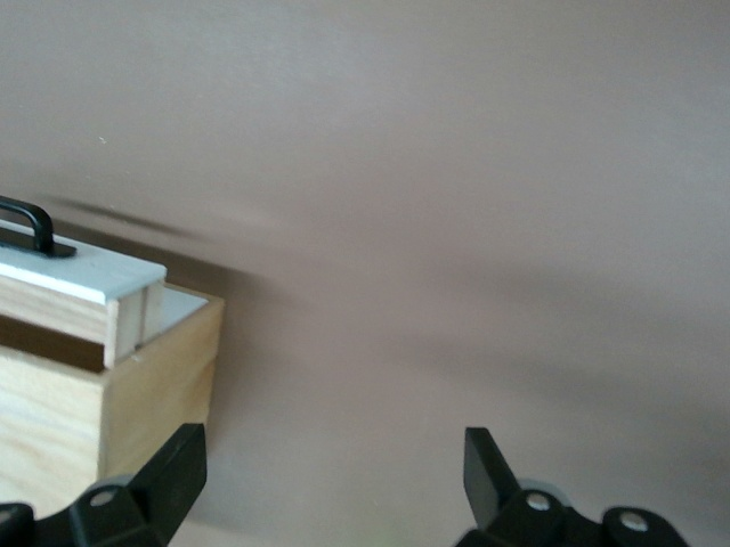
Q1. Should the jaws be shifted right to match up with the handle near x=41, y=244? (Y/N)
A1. N

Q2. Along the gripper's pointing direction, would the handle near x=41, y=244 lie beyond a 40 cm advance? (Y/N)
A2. N

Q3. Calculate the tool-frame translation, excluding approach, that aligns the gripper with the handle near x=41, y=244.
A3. left 25.1 cm / up 6.2 cm

